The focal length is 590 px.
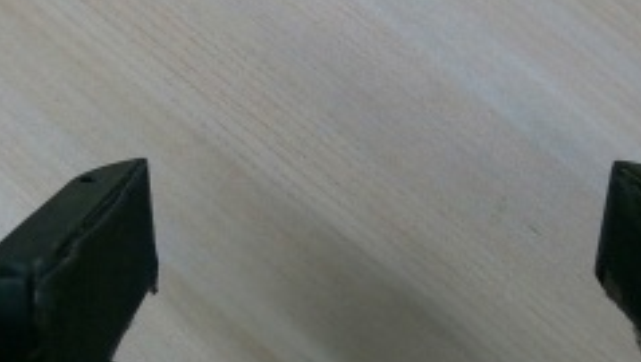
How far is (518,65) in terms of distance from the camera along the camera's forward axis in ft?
0.496

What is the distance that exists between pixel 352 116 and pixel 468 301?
5.4 centimetres

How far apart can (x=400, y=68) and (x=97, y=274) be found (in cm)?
9.9

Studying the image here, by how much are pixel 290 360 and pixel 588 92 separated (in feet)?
0.334

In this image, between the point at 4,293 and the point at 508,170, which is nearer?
the point at 4,293

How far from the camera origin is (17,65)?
0.148m

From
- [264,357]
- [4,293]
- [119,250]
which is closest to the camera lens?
[4,293]

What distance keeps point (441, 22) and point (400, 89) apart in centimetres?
2.2

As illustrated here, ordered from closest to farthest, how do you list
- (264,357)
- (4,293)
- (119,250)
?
(4,293)
(119,250)
(264,357)

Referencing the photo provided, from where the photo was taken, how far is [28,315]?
0.063 metres

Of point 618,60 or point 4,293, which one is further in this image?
point 618,60

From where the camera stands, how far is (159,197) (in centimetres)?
14.4

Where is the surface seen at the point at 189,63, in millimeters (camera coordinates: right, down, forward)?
(-34, -30, 149)

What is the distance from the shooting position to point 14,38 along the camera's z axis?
149 mm

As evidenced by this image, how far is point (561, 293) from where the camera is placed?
0.143 meters

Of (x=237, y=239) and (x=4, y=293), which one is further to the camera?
(x=237, y=239)

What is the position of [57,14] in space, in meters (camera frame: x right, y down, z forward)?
(-0.068, -0.043, 0.150)

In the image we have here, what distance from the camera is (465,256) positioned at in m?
0.144

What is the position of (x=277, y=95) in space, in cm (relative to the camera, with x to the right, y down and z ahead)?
(-1.1, -2.2, 14.8)

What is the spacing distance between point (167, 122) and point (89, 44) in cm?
2.9

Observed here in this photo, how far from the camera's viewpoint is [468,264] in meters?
0.144

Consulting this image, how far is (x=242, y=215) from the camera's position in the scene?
0.472 feet
